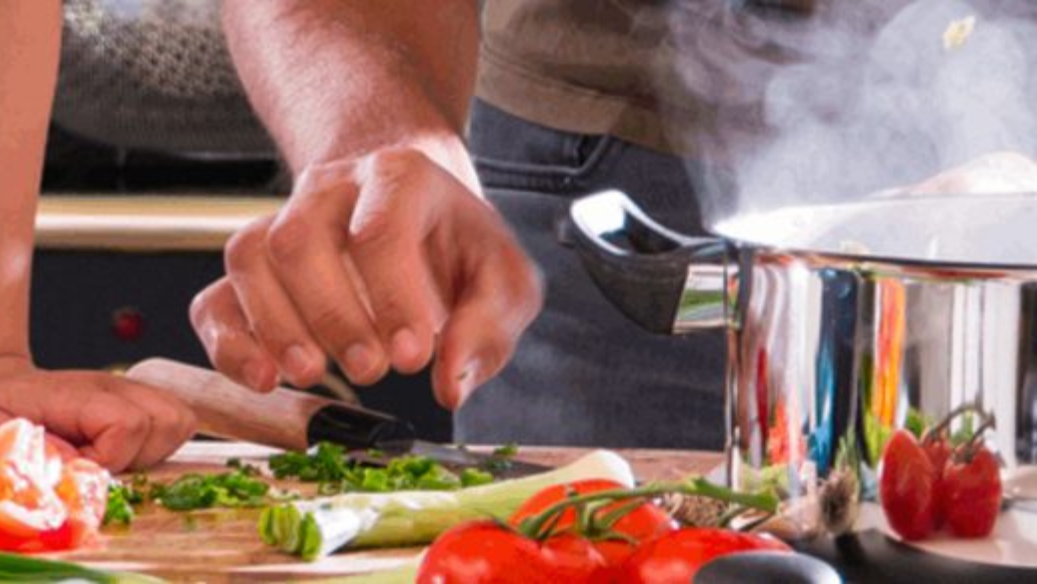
So which is further, the stainless steel pot or the knife?
1) the stainless steel pot 2) the knife
=> 2
Give an estimate of the distance between the stainless steel pot seen at [1018, 331] and the green vegetable seen at [414, 511].
1) 0.22 m 2) 0.40 m 3) 0.12 m 4) 0.72 m
=> 2
